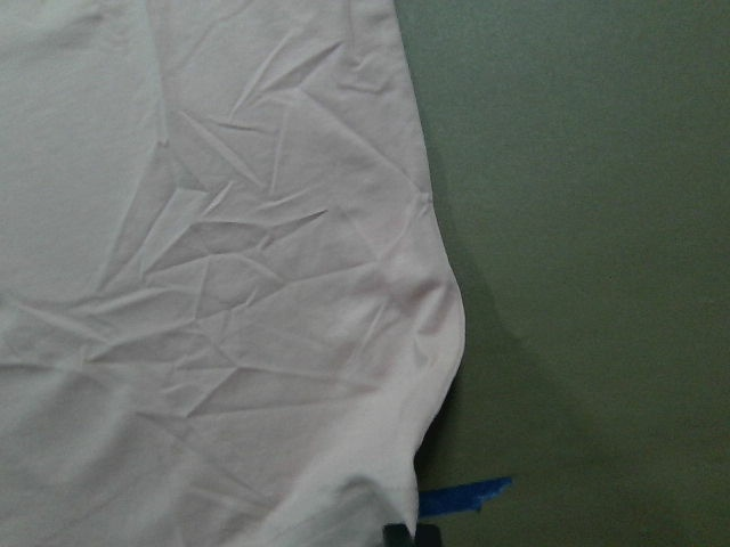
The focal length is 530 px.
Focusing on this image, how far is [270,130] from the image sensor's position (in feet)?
0.77

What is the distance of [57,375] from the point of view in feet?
0.78

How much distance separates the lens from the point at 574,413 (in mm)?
208

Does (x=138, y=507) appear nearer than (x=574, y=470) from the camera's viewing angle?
No

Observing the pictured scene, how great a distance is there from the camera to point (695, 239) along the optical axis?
0.679ft

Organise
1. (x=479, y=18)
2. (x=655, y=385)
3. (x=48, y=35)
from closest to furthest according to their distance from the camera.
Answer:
(x=655, y=385) < (x=479, y=18) < (x=48, y=35)

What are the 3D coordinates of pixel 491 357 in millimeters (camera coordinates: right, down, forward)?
(51, 35, 214)

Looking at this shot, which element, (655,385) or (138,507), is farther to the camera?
(138,507)

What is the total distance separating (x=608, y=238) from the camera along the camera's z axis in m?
0.21

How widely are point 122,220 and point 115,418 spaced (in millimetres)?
89

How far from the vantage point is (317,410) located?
0.22 metres

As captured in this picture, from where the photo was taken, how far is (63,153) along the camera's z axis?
0.25m

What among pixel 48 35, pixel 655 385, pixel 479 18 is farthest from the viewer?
pixel 48 35

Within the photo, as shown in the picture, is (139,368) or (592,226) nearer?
(592,226)

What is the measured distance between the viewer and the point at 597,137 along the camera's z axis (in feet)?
0.70

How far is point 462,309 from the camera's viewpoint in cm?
21.6

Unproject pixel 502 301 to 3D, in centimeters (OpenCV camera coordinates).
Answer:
(5.5, 1.2, 21.5)

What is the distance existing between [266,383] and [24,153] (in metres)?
0.16

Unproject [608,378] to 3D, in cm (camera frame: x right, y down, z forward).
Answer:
(9.5, 4.2, 20.7)

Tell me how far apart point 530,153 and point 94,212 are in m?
0.20

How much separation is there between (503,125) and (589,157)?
0.04 metres

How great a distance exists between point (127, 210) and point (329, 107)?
103 millimetres
